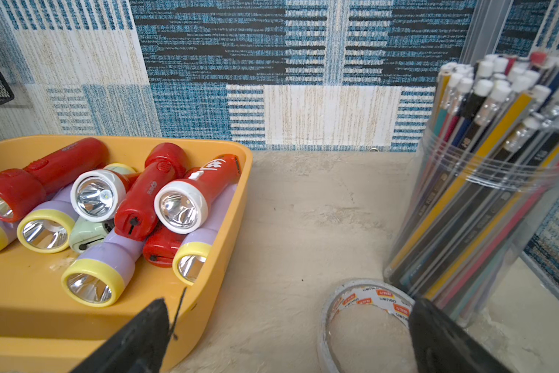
The distance from the gripper fingertips to the red flashlight at pixel [165, 163] is what?
25.0 cm
After going 14 cm forward, am I still short of the yellow tray at pixel [12, 324]? Return a boolean.
false
Would you say the end effector should go up or down, in its camera view, to point directly at the yellow tray at pixel [12, 324]?
down
How far should the hand move laterally to line up with the yellow tray at pixel [12, 324]?
left 23.7 cm
